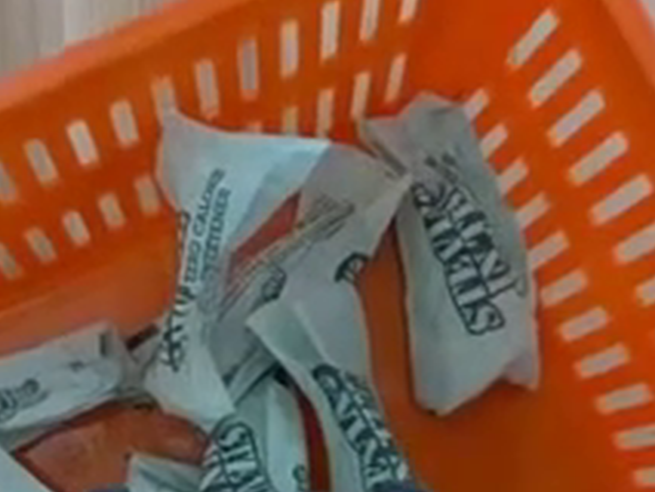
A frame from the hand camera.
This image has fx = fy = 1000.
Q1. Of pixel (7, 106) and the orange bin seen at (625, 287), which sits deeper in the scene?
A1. The orange bin seen at (625, 287) is the farther one.

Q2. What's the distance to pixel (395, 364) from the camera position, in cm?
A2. 18.4 cm.

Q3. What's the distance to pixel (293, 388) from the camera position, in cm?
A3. It's about 17.0 cm away.

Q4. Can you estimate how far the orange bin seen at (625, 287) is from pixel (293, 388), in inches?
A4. They're about 2.2 in apart.

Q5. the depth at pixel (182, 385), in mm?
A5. It's about 156 mm away.

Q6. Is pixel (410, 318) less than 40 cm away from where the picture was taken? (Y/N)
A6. Y

